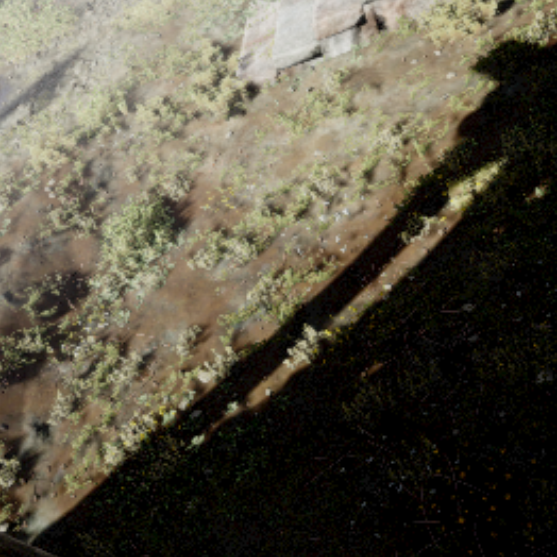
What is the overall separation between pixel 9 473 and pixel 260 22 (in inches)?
332

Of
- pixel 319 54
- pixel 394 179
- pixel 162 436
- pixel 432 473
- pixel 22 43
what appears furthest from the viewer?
pixel 22 43

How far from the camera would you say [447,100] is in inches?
339

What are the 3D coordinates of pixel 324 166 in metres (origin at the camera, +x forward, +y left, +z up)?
(8.93, -0.54, 1.38)

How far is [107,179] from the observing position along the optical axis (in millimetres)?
11315

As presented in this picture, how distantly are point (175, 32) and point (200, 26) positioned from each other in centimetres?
56

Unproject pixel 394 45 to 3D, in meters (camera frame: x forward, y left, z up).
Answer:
(10.00, -1.53, 3.16)

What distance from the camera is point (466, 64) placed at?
341 inches

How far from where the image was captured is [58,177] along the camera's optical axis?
37.5 feet

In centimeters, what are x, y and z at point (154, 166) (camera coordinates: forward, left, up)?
(1114, 206, 179)

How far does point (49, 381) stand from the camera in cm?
872

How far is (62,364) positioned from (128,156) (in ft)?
13.5

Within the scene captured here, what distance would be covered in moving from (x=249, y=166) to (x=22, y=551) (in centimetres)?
760

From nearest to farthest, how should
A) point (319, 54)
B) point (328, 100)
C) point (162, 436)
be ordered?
1. point (162, 436)
2. point (328, 100)
3. point (319, 54)

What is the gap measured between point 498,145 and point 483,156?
6.9 inches

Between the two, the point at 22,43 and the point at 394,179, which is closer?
the point at 394,179

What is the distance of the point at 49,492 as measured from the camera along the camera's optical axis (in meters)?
7.42

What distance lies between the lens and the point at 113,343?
351 inches

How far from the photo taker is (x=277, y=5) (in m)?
12.2

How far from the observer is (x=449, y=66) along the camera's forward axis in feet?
29.6

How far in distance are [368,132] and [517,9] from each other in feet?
7.51

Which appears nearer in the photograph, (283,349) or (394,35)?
(283,349)

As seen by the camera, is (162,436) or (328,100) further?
(328,100)
